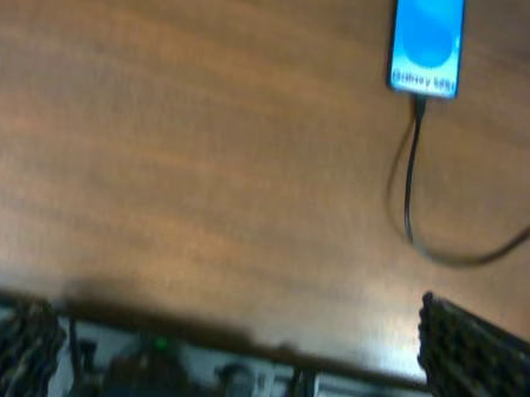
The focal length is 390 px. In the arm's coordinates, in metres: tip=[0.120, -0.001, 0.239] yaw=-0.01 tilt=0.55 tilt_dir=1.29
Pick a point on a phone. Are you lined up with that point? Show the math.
Phone: at (430, 6)
Going straight down, the gripper lands at: (196, 242)
Offset right in the picture ≈ 0.229 m
Offset up in the picture ≈ 0.237 m
Picture right, in the arm's axes = (cos(yaw), sin(yaw)) = (cos(-0.01), sin(-0.01)) = (1.000, -0.010)
Picture up, in the arm's axes = (-sin(yaw), cos(yaw)) = (0.010, 1.000)
Move = offset right × picture right + offset up × picture up = 0.229 × (1.000, -0.010) + 0.237 × (0.010, 1.000) = (0.231, 0.235) m
Goal = tip + move = (0.120, -0.001) + (0.231, 0.235) = (0.351, 0.234) m
Distance to move = √(0.231² + 0.235²) = 0.330 m
Lined up (within 0.02 m)? 0.330 ≥ 0.02, so no
